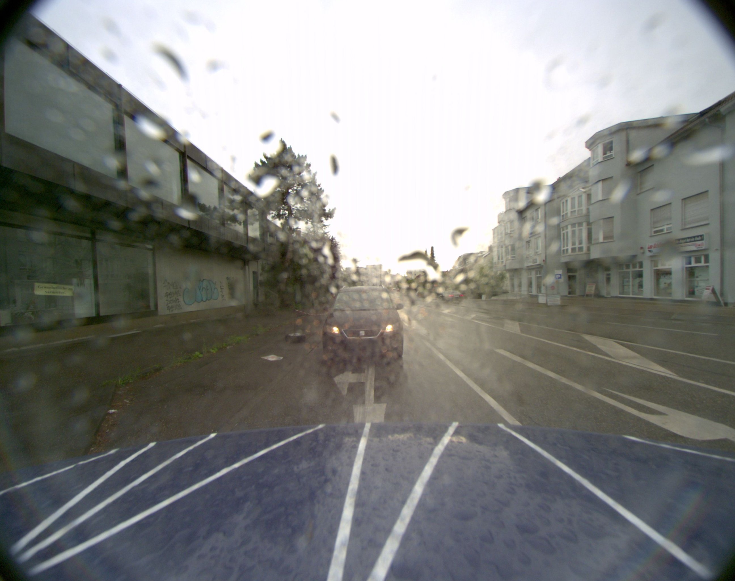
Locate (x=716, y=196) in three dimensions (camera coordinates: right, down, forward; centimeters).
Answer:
(1731, -482, 1284)

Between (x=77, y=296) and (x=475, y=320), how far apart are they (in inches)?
575

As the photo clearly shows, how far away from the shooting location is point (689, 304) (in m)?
14.3

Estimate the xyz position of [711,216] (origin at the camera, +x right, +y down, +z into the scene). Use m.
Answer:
(17.36, -3.91, 13.08)

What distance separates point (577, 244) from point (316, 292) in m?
24.1

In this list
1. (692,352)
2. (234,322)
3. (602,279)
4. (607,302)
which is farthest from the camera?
(602,279)

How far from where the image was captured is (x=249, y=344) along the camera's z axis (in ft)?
26.8

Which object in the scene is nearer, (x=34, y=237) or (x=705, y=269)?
(x=34, y=237)

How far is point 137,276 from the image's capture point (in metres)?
11.1

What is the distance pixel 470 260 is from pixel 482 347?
61899 millimetres

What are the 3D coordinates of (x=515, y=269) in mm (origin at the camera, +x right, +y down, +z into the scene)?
(17960, -2947, 31611)

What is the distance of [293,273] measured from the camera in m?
21.8

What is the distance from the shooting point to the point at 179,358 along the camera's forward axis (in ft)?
20.2

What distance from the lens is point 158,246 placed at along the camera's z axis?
1020 cm

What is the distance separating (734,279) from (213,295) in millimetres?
25877

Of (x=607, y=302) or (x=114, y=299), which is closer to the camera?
(x=114, y=299)

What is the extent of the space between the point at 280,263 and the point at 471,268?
4980 cm

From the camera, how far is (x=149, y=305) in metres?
11.0

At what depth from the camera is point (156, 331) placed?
9.74 meters

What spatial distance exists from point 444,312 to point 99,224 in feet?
54.8

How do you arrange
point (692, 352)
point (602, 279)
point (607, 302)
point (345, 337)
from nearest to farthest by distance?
point (345, 337), point (692, 352), point (607, 302), point (602, 279)

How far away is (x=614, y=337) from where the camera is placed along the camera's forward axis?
7756 mm
